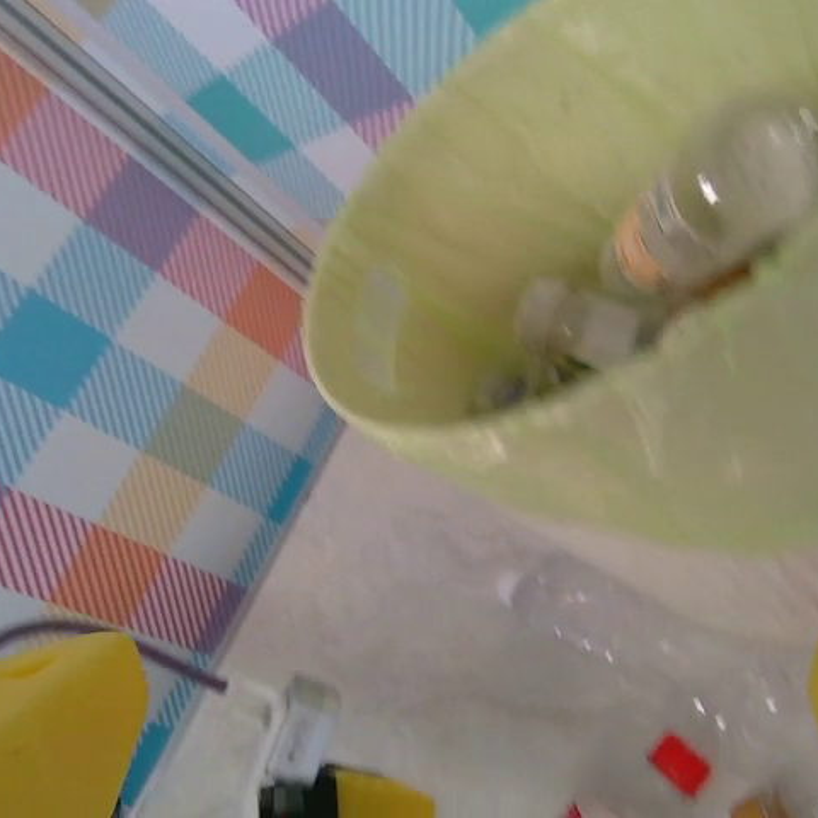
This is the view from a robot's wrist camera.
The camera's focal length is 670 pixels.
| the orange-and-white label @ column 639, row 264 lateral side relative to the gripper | Right |
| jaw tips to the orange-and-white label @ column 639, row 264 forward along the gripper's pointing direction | 9.9 inches |
